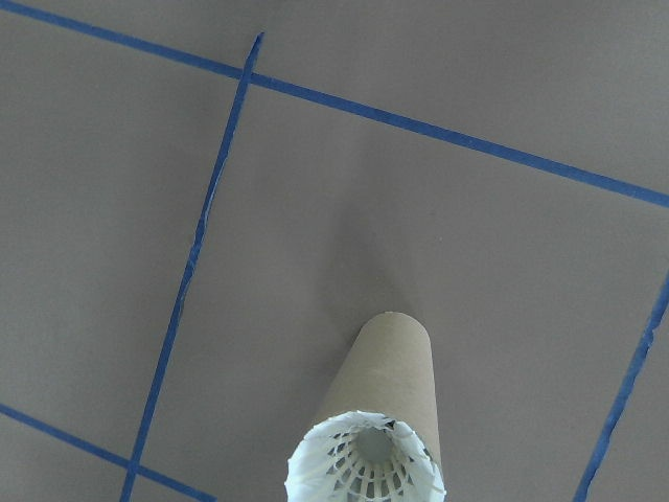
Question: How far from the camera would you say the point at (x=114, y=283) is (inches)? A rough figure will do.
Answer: 19

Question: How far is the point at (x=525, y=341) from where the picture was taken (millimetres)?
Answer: 422

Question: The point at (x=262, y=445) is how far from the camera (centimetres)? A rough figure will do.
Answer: 47

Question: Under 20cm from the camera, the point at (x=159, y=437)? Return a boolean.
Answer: False

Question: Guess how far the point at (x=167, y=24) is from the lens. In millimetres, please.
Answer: 459

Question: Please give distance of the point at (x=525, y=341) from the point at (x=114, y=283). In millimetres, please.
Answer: 388

